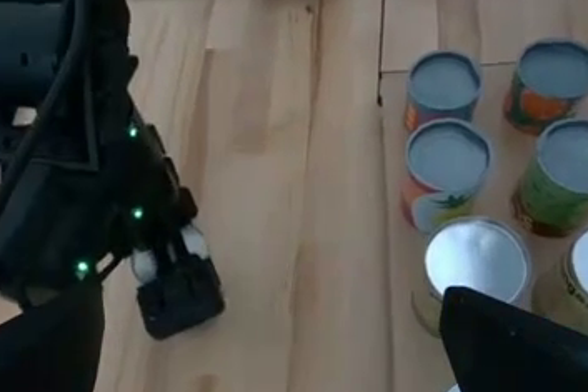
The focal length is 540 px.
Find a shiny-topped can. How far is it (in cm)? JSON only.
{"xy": [477, 257], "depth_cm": 36.8}
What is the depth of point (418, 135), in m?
0.433
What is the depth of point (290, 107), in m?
0.623
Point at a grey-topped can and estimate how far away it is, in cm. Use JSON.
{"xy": [443, 84], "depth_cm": 47.9}
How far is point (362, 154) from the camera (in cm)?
57.6
